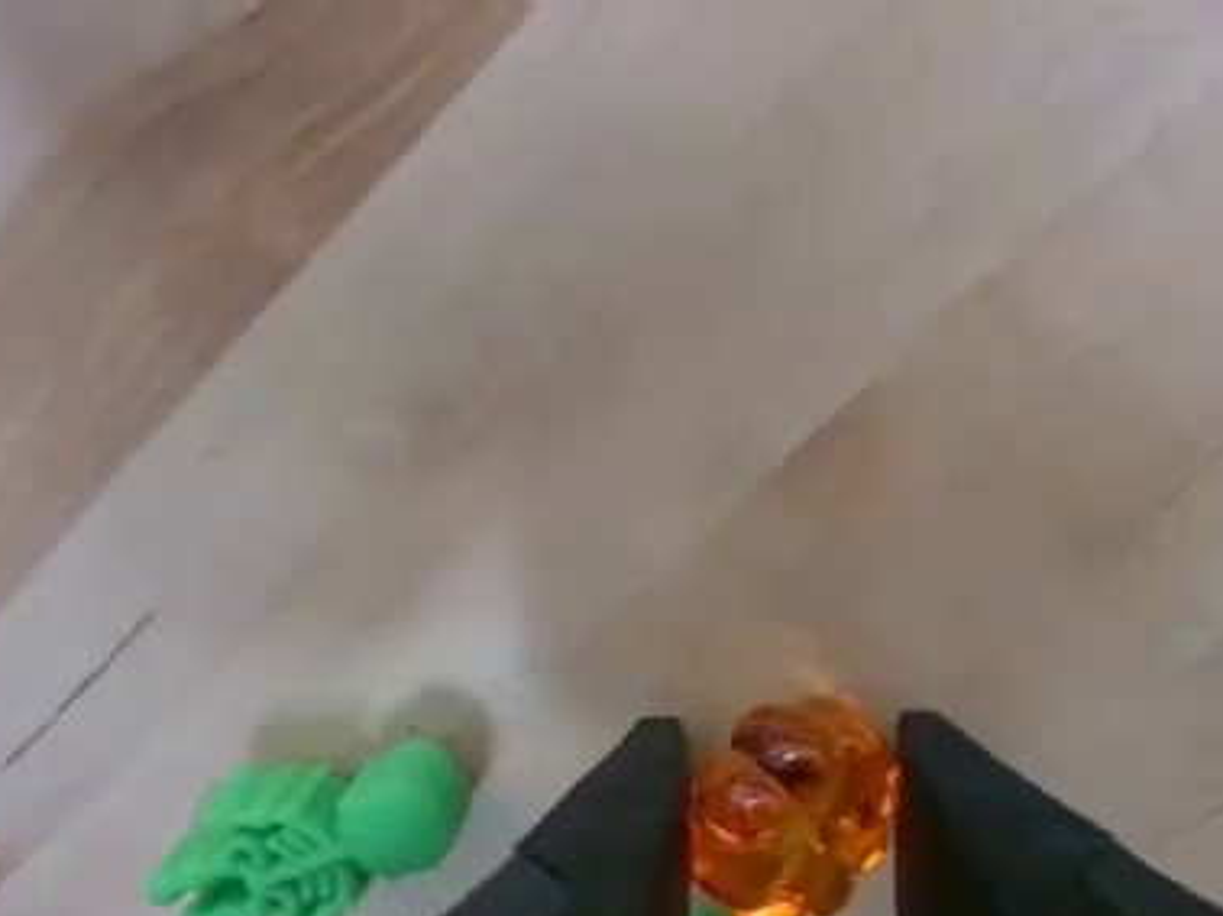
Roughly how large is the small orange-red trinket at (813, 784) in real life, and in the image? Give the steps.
True size ~ 2.3 cm
Edges: (718, 898), (869, 720)
Apparent size = sqrt((869 - 718)**2 + (898 - 720)**2) = 233 px
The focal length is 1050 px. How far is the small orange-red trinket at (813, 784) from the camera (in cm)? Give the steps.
Depth = focal length * true size / apparent size = 1050 * 2.3 / 233 = 10.4 cm
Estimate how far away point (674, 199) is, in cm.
9.0
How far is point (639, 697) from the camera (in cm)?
10.7
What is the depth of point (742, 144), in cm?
8.9
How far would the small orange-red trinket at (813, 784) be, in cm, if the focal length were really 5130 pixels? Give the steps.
Depth = focal length * true size / apparent size = 5130 * 2.3 / 233 = 50.6 cm
